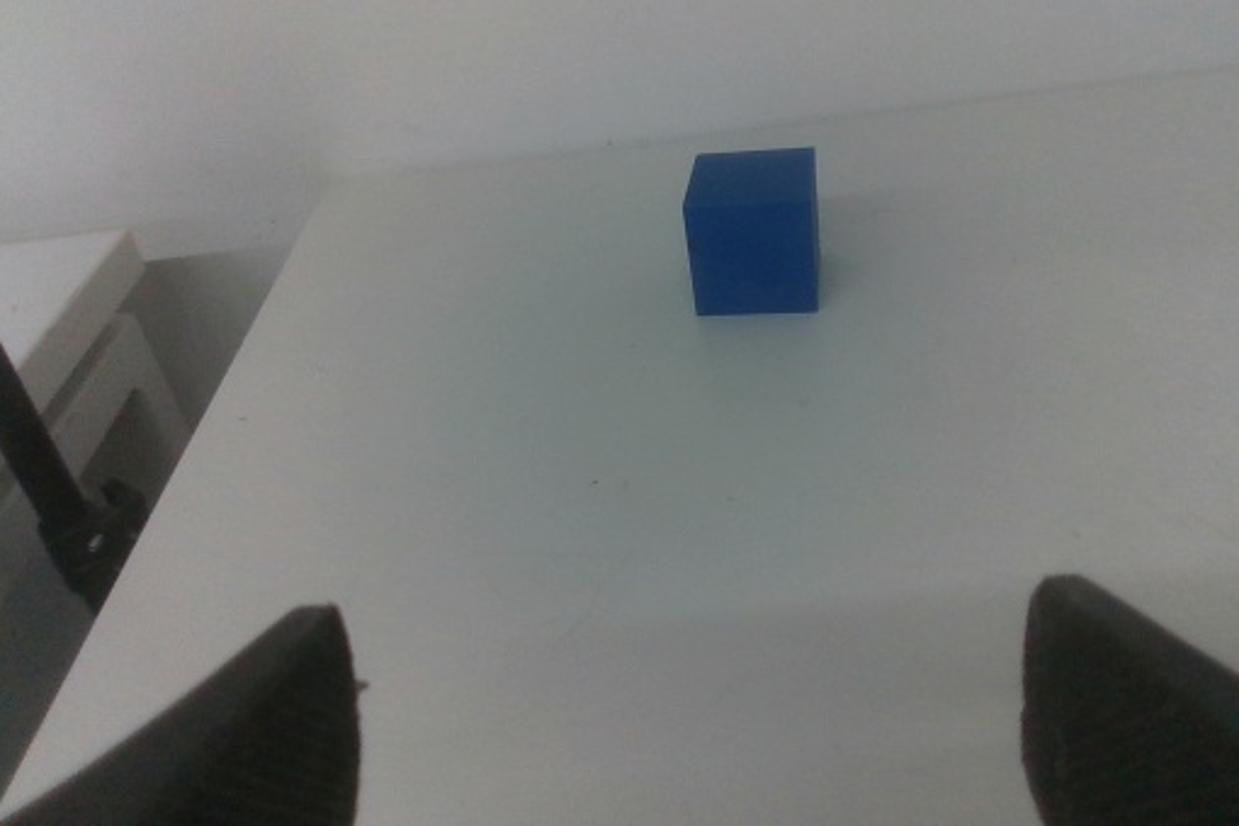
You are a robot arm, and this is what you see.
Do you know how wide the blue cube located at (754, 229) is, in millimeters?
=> Looks like 49 mm.
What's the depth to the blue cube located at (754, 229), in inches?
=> It's about 16.1 in away.
